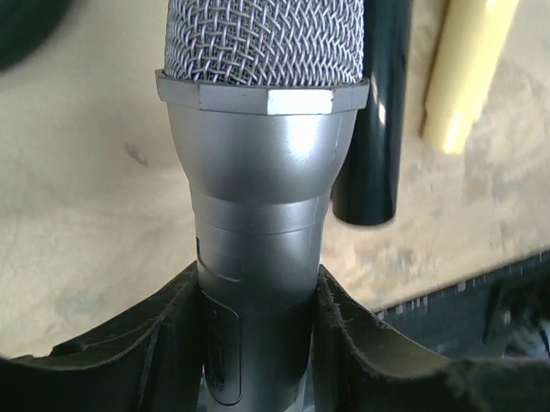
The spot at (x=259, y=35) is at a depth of 8 centimetres.
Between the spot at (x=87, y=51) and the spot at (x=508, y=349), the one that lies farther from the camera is the spot at (x=508, y=349).
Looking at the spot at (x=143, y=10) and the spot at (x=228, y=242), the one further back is the spot at (x=143, y=10).
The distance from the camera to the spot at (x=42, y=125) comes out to 16 centimetres.
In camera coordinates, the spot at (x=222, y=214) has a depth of 9 centimetres.
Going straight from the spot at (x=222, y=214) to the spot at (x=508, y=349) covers 45 centimetres.
